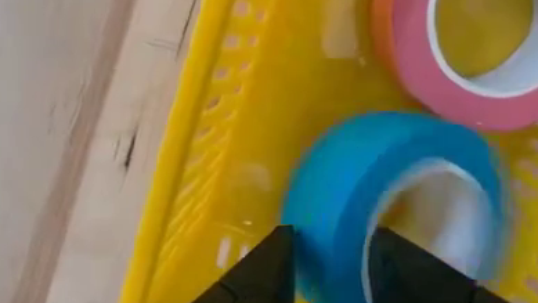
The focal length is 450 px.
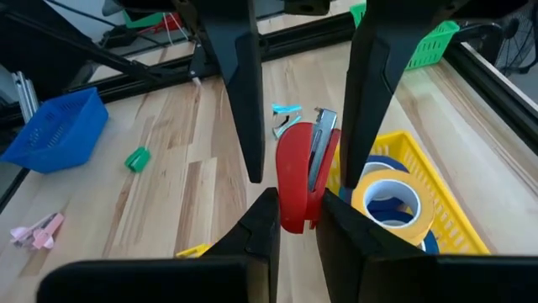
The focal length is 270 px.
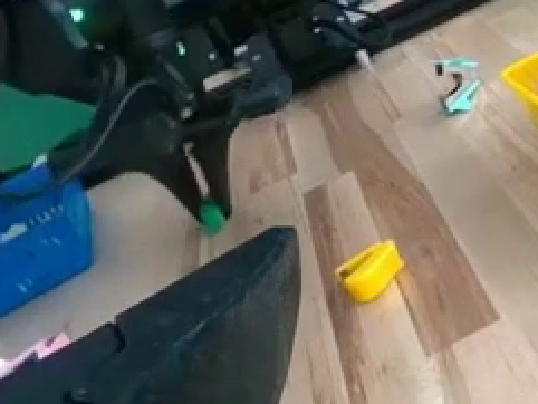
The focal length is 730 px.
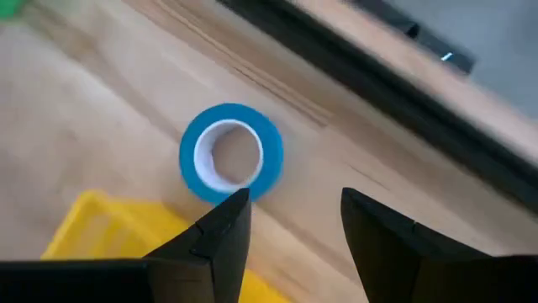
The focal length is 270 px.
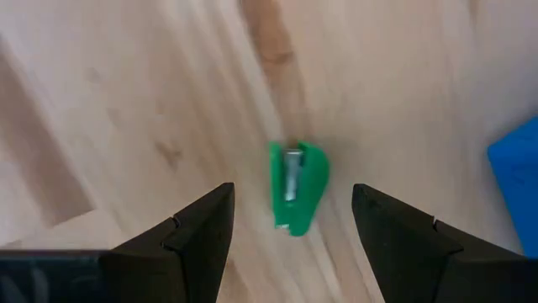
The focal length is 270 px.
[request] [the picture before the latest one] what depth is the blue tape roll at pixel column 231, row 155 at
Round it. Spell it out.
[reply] Eighteen centimetres
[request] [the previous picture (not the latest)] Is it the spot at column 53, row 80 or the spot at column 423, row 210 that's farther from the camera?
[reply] The spot at column 53, row 80
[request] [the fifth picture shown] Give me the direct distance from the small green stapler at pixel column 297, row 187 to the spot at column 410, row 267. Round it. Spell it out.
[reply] Five centimetres
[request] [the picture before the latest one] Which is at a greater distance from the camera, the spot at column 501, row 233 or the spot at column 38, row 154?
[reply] The spot at column 38, row 154
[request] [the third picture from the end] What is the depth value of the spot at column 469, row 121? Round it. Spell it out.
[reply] Fifty-five centimetres
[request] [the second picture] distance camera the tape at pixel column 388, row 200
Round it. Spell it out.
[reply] Twenty-three centimetres
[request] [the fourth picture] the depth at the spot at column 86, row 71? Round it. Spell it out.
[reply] Twenty centimetres
